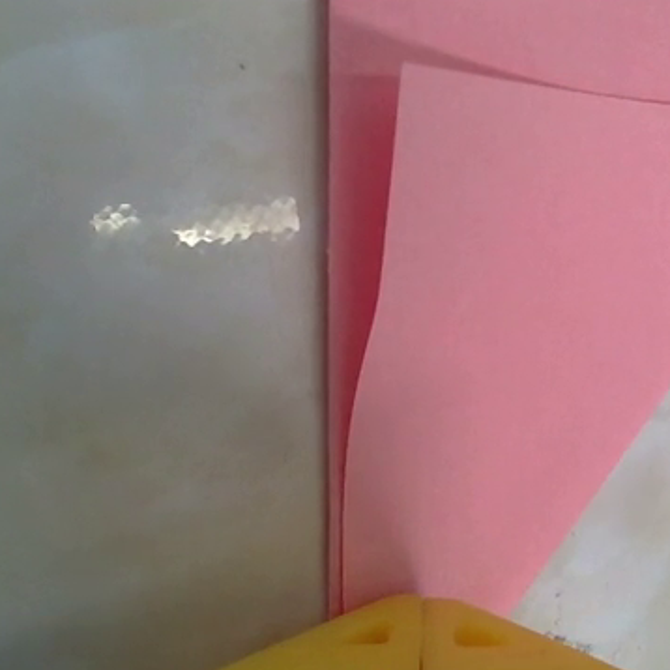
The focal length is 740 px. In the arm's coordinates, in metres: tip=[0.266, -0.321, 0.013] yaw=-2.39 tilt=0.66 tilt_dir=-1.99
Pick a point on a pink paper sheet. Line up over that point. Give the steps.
Pink paper sheet: pixel (667, 6)
Spot straight below the gripper: (413, 628)
Offset right in the picture ≈ 0.040 m
Offset up in the picture ≈ 0.081 m
Picture right, in the arm's axes = (cos(yaw), sin(yaw)) = (cos(-2.39), sin(-2.39)) = (-0.731, -0.683)
Picture up, in the arm's axes = (-sin(yaw), cos(yaw)) = (0.683, -0.731)
Move = offset right × picture right + offset up × picture up = 0.040 × (-0.731, -0.683) + 0.081 × (0.683, -0.731) = (0.026, -0.087) m
New position = tip + move = (0.266, -0.321) + (0.026, -0.087) = (0.292, -0.408) m
Length of the move = √(0.026² + (-0.087)²) = 0.091 m
Lined up before the move (within 0.02 m)? 0.091 ≥ 0.02, so no
